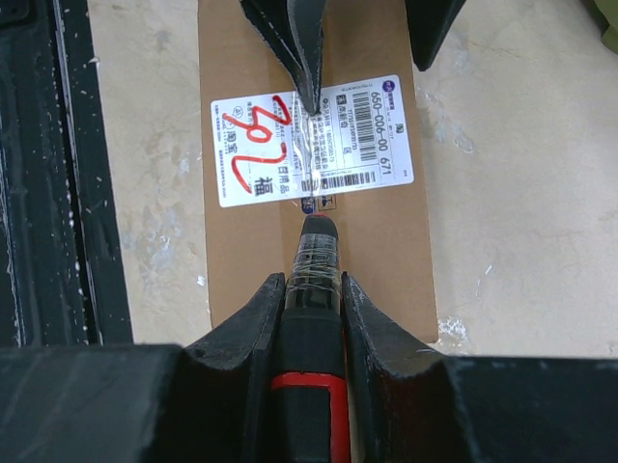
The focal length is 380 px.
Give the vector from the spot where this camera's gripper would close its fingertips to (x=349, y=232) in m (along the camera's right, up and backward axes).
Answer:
(0.022, 0.021, -0.096)

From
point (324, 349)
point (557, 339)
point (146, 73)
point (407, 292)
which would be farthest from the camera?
point (146, 73)

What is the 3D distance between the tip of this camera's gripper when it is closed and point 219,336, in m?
0.07

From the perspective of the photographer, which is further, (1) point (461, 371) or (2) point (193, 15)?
(2) point (193, 15)

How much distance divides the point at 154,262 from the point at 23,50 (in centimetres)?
25.4

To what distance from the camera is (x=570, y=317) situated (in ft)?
1.05

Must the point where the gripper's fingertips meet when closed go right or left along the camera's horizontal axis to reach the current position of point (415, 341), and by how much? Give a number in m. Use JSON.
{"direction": "right", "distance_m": 0.024}

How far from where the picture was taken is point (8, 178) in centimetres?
36.1

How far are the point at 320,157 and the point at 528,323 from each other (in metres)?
0.23

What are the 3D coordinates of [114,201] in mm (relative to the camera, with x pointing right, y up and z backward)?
(-196, 35, -365)

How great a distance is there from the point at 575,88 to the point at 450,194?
0.15m

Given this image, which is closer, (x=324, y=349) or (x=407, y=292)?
(x=324, y=349)

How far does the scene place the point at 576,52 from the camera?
34.0 centimetres

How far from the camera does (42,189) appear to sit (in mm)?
359

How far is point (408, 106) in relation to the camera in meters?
0.25

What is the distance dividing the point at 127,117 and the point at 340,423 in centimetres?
37.2

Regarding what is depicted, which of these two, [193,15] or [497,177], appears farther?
[193,15]

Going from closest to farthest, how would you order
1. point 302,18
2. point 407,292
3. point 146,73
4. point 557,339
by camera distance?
point 302,18 < point 407,292 < point 557,339 < point 146,73

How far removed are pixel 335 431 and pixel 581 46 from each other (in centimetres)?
41.0

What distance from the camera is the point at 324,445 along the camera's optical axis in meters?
0.08

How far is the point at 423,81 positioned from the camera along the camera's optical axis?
34.7 centimetres

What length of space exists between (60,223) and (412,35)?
348mm

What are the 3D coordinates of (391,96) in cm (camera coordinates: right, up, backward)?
(5.0, 9.4, -25.2)

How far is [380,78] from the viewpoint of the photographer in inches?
10.01

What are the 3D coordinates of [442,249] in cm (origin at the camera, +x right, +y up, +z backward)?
(11.0, -1.0, -33.2)

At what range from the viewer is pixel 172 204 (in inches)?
13.92

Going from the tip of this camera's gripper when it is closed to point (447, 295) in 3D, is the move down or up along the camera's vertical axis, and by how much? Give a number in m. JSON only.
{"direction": "down", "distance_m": 0.033}
